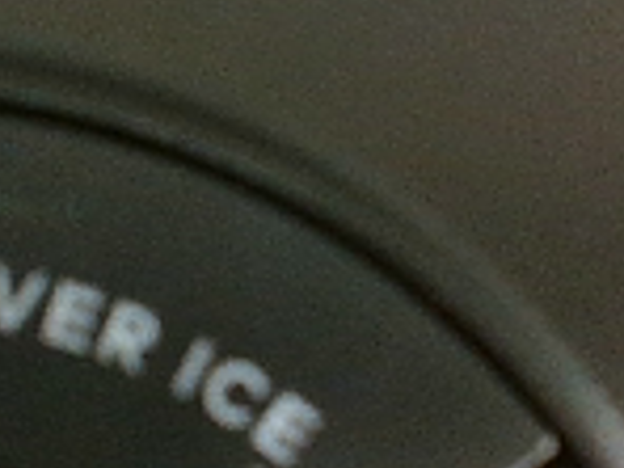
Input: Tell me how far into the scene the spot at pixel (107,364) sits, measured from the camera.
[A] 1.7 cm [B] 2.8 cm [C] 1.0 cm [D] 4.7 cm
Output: D
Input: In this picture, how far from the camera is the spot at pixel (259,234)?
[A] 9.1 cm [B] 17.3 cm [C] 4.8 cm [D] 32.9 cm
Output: C
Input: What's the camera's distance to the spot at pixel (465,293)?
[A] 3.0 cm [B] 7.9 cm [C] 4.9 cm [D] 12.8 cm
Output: C
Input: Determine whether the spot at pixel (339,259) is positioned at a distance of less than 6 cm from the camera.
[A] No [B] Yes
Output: B
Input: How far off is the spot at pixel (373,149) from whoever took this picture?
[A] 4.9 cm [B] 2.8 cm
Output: A
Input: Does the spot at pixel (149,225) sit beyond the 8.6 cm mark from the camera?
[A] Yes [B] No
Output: B
